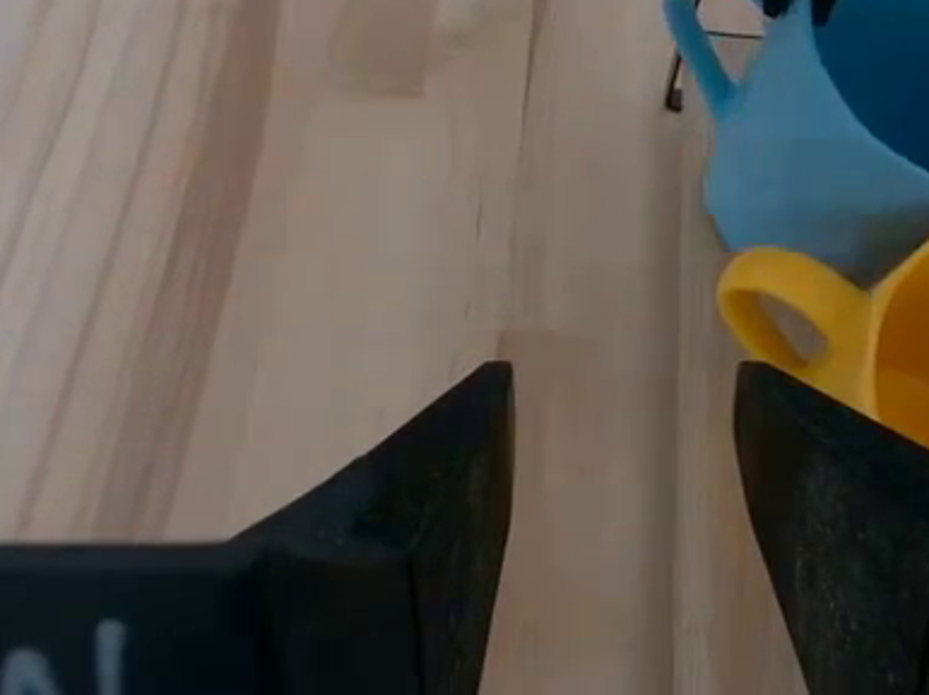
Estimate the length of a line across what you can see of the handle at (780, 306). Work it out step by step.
Actual size: about 3.4 cm
Opposite edges: (723, 272), (835, 339)
Apparent size = sqrt((835 - 723)^2 + (339 - 272)^2) = 131 px
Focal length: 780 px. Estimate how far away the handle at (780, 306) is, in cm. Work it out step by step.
Distance = focal length * actual size / apparent size = 780 * 3.4 / 131 = 20.2 cm
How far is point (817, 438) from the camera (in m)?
0.08
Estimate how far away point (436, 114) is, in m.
0.35
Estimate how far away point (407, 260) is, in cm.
32.2
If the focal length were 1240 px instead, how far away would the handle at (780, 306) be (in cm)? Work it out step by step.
Distance = focal length * actual size / apparent size = 1240 * 3.4 / 131 = 32.2 cm
